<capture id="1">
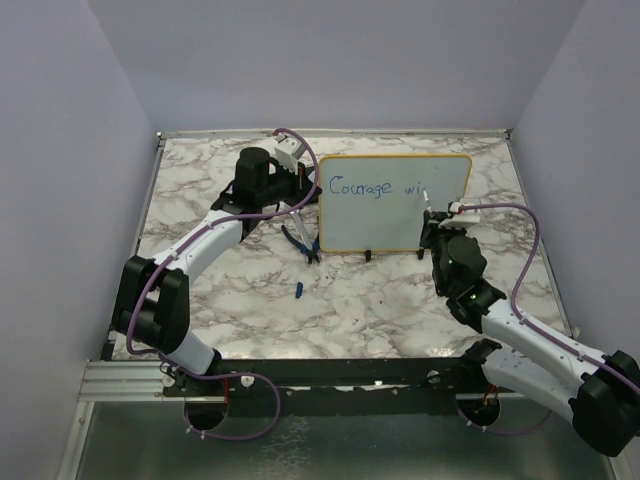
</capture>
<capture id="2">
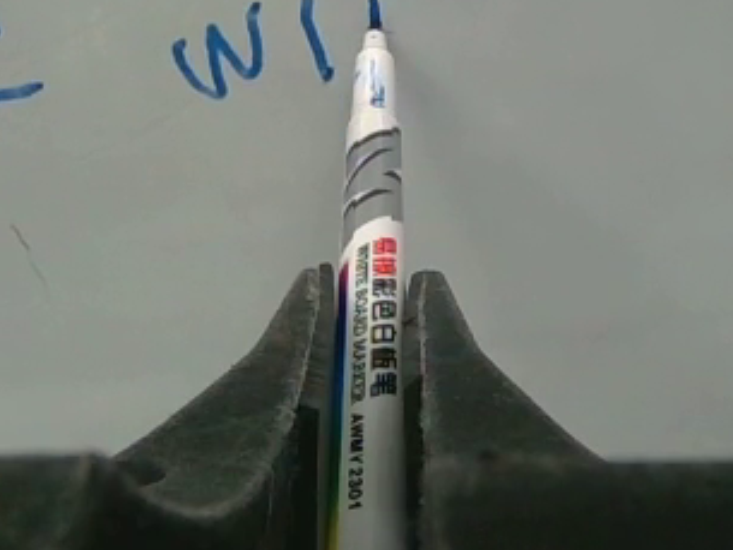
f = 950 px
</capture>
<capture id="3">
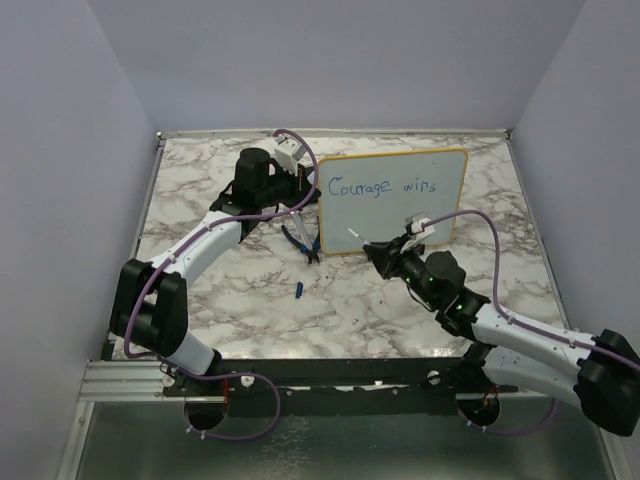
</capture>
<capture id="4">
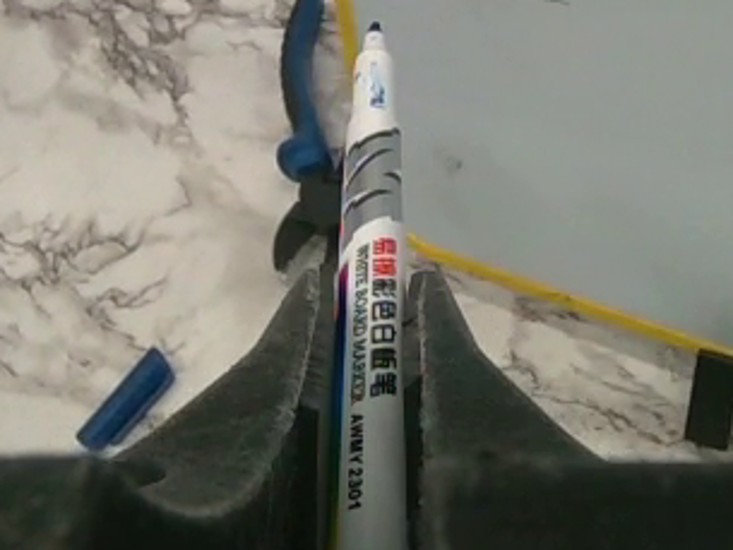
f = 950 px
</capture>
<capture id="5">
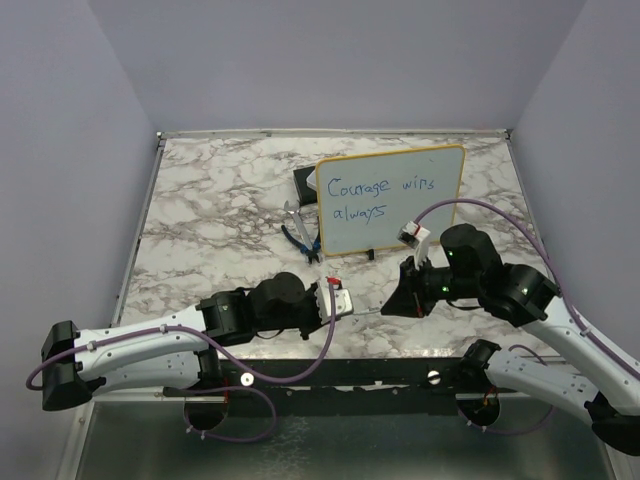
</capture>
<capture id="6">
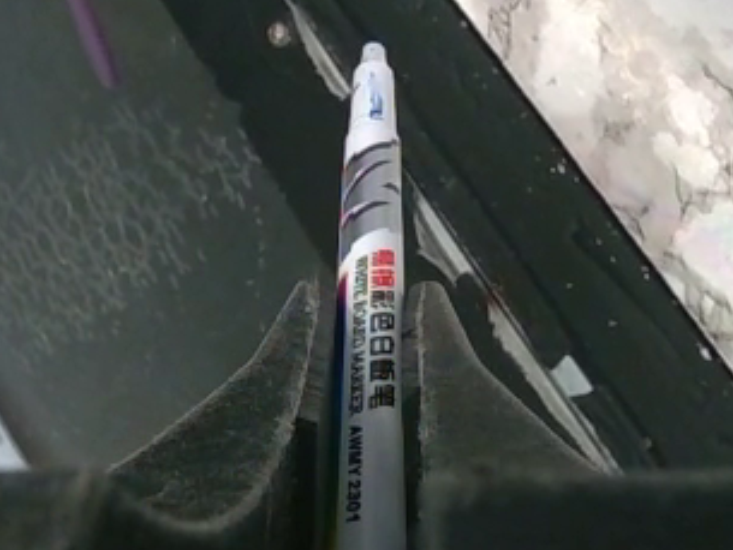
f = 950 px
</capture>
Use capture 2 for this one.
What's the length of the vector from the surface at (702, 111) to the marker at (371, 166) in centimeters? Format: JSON {"value_cm": 8.4}
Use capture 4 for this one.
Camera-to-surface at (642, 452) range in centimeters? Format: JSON {"value_cm": 28.9}
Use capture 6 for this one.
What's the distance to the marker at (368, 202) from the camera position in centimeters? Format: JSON {"value_cm": 15.4}
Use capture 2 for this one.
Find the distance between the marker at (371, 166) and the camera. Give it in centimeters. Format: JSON {"value_cm": 15.4}
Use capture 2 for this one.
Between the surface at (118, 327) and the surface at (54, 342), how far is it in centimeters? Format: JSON {"value_cm": 1.8}
